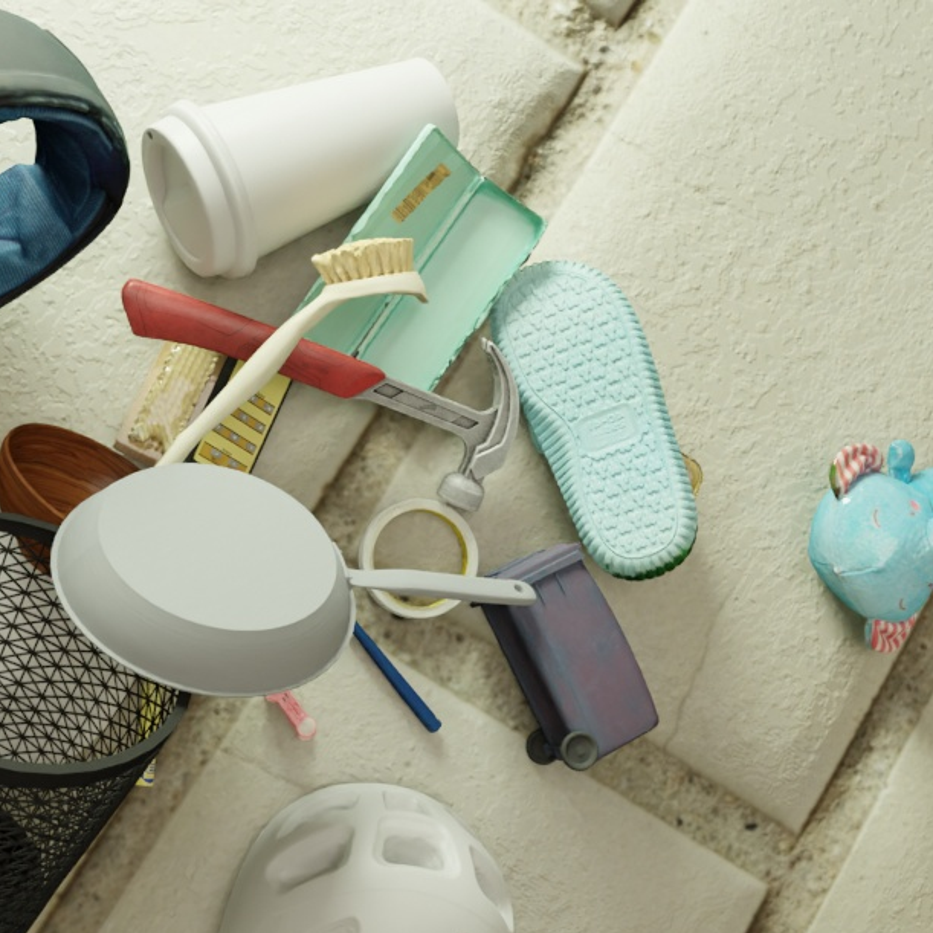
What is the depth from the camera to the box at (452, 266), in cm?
108.0
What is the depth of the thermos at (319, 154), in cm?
105.3
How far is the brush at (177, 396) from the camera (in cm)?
105.6
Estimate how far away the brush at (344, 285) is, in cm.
99.3
